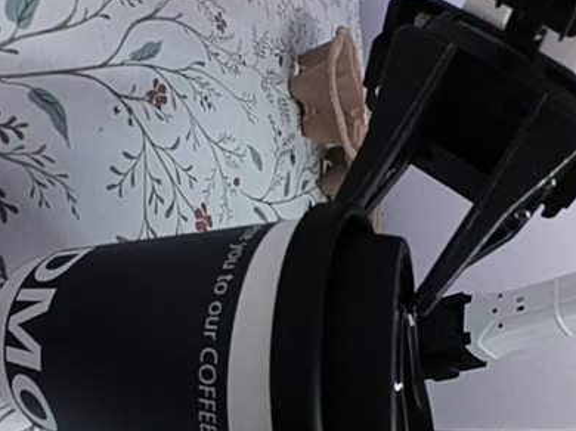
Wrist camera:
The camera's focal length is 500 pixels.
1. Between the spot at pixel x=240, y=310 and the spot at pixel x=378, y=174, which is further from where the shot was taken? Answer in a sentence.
That would be the spot at pixel x=378, y=174.
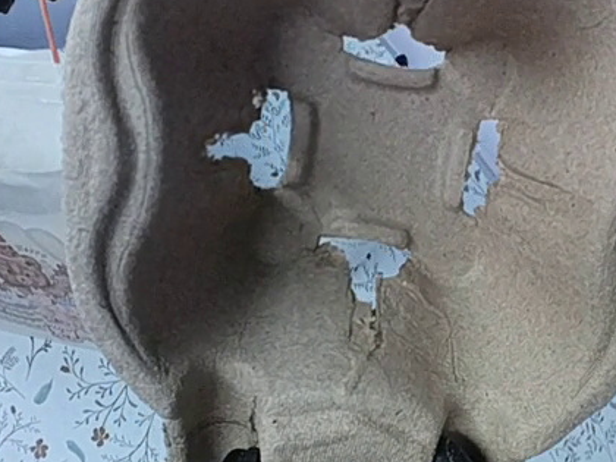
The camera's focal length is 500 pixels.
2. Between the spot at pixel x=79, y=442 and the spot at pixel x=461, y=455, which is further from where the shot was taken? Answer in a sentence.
That would be the spot at pixel x=79, y=442.
